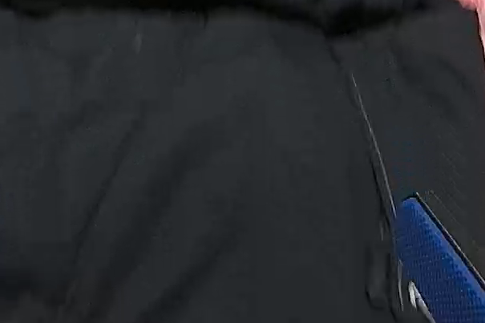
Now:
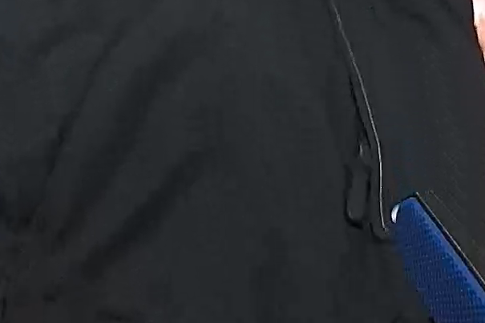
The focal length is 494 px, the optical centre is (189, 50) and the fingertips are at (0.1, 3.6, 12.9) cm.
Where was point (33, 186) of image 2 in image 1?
[62, 267]
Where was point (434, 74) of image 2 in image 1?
[450, 151]
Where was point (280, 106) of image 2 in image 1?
[302, 186]
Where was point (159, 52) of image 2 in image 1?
[184, 129]
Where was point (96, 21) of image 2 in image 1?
[121, 92]
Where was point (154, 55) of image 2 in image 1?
[178, 132]
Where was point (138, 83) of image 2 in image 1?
[163, 160]
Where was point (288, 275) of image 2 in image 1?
out of view
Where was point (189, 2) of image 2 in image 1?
[212, 79]
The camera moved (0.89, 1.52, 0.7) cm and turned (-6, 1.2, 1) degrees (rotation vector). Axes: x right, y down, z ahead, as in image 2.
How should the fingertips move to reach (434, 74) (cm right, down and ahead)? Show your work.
In image 1: (450, 151)
Lens distortion: too large to triangulate
Estimated depth ≈ 27.1 cm
Right of the camera ≈ 14.7 cm
Down from the camera ≈ 1.4 cm
Offset = (right, down, depth) - fingertips = (14.7, 1.4, 27.1) - (0.1, 3.6, 12.9) = (14.6, -2.2, 14.2) cm
Would the fingertips close on that exact spot? no
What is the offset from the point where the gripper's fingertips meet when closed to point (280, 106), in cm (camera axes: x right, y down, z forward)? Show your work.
In image 1: (302, 186)
Lens distortion: too large to triangulate
Estimated depth ≈ 25.7 cm
Right of the camera = (x - centre x) × depth / focal length = (280 - 189) × 25.7 / 494 = 4.7 cm
Down from the camera = (y - centre y) × depth / focal length = (106 - 50) × 25.7 / 494 = 2.9 cm
Offset = (right, down, depth) - fingertips = (4.7, 2.9, 25.7) - (0.1, 3.6, 12.9) = (4.6, -0.7, 12.8) cm
Would the fingertips close on that exact spot? no
